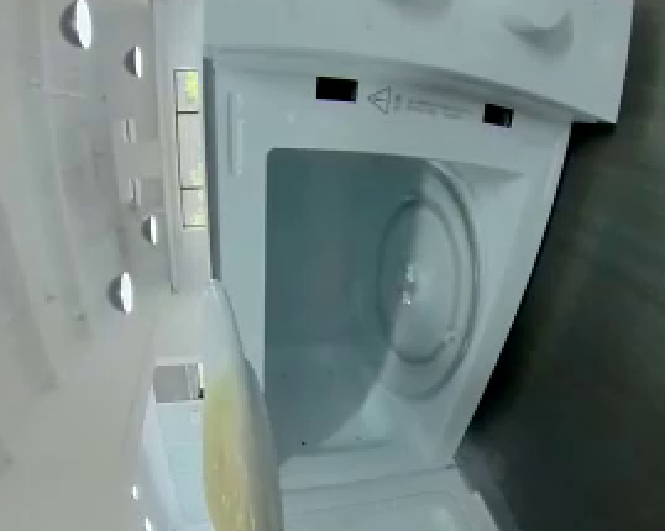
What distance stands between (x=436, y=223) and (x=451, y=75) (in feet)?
0.595

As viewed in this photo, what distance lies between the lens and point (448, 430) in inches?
12.97

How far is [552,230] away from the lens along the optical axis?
283 mm

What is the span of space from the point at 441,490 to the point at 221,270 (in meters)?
0.295

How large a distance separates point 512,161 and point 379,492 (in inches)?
11.66

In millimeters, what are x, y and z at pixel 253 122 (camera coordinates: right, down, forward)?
(-37, -72, 185)

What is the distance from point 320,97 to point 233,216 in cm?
7.5

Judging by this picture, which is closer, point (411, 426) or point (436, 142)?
point (436, 142)

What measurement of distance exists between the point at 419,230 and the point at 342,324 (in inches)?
8.00

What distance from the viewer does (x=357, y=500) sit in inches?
11.86

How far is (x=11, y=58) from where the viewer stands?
12.357ft

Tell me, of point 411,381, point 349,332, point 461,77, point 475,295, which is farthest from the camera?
point 349,332

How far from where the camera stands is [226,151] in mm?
186

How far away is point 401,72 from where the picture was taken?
0.185 metres

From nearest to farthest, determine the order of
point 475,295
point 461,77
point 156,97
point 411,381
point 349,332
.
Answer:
point 461,77
point 475,295
point 411,381
point 349,332
point 156,97

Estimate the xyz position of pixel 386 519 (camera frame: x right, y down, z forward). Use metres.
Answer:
(0.056, 0.224, 0.285)

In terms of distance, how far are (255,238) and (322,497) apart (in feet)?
0.819

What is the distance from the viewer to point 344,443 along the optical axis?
1.203 feet

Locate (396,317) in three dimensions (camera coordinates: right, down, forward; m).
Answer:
(0.074, 0.058, 0.426)

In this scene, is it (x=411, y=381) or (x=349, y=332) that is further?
(x=349, y=332)

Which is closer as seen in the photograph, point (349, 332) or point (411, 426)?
point (411, 426)

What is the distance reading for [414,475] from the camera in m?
0.331

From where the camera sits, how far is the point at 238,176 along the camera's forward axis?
0.631 ft
